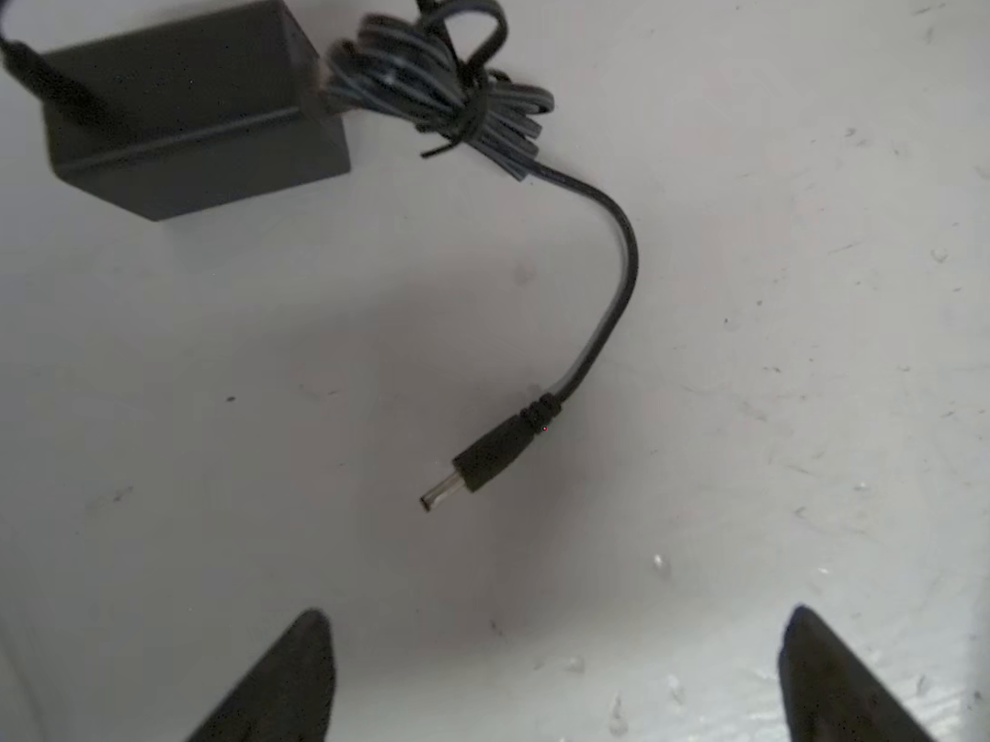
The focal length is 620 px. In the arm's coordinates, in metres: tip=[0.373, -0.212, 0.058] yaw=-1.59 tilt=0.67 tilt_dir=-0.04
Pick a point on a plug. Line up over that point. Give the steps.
Plug: pixel (484, 472)
Spot straight below the gripper: (541, 569)
Error right in the picture ≈ -0.012 m
Error up in the picture ≈ 0.021 m
Picture right, in the arm's axes = (cos(yaw), sin(yaw)) = (cos(-1.59), sin(-1.59)) = (-0.019, -1.000)
Picture up, in the arm's axes = (-sin(yaw), cos(yaw)) = (1.000, -0.019)
Move = error right × picture right + error up × picture up = -0.012 × (-0.019, -1.000) + 0.021 × (1.000, -0.019) = (0.021, 0.012) m
Goal = tip + move = (0.373, -0.212) + (0.021, 0.012) = (0.394, -0.200) m
Length of the move = √(0.021² + 0.012²) = 0.024 m
Already lined up (within 0.02 m)? 0.024 ≥ 0.02, so no
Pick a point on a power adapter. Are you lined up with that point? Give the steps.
Power adapter: pixel (193, 108)
Spot straight below the gripper: (541, 569)
Error right in the picture ≈ -0.070 m
Error up in the picture ≈ 0.088 m
Picture right, in the arm's axes = (cos(yaw), sin(yaw)) = (cos(-1.59), sin(-1.59)) = (-0.019, -1.000)
Picture up, in the arm's axes = (-sin(yaw), cos(yaw)) = (1.000, -0.019)
Move = error right × picture right + error up × picture up = -0.070 × (-0.019, -1.000) + 0.088 × (1.000, -0.019) = (0.089, 0.068) m
Goal = tip + move = (0.373, -0.212) + (0.089, 0.068) = (0.462, -0.144) m
Length of the move = √(0.089² + 0.068²) = 0.112 m
Lined up (within 0.02 m)? 0.112 ≥ 0.02, so no
